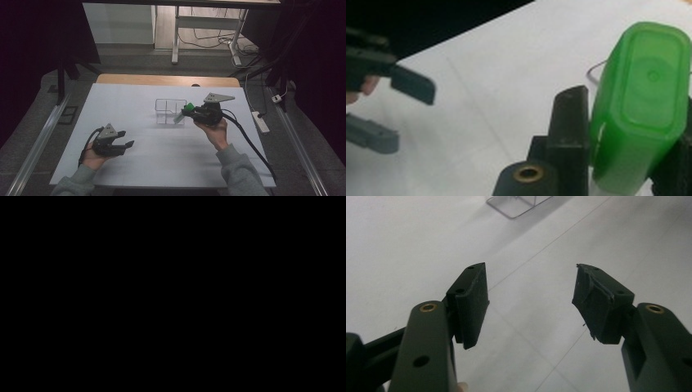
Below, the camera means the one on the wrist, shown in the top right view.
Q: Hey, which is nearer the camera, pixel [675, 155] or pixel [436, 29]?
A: Pixel [675, 155]
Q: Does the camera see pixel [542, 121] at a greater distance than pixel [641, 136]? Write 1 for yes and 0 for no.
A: 1
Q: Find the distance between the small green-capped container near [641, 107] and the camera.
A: 2.8 inches
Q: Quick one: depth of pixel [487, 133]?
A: 15.1 inches
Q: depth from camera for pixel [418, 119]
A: 17.2 inches
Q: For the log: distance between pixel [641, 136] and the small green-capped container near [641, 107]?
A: 0.2 inches
